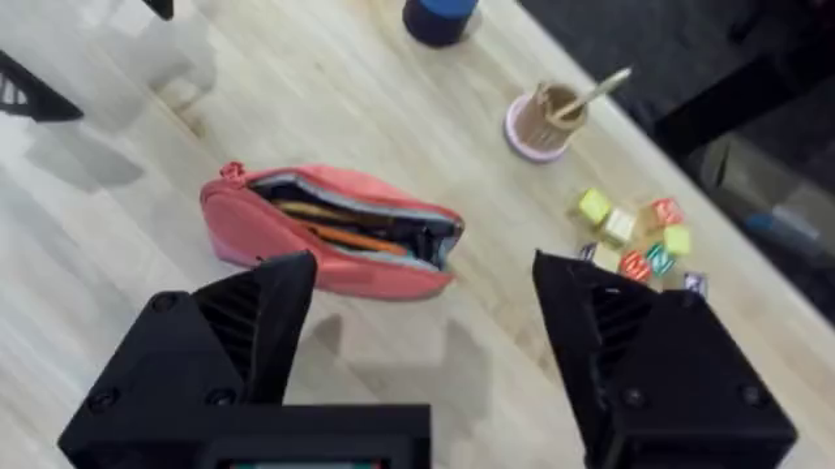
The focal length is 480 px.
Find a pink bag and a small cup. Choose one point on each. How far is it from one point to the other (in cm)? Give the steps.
Pink bag: pixel (381, 236), depth ≈ 42.1 cm
Small cup: pixel (540, 132), depth ≈ 50.4 cm
Gap across the image ≈ 19.4 cm
Depth gap = 50.4 − 42.1 = 8.3 cm
Total distance = √(gap across the image² + depth gap²) = √(19.4² + 8.3²) = 21.1 cm
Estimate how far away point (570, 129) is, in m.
0.488
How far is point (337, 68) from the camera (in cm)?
51.6
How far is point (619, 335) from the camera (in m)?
0.135
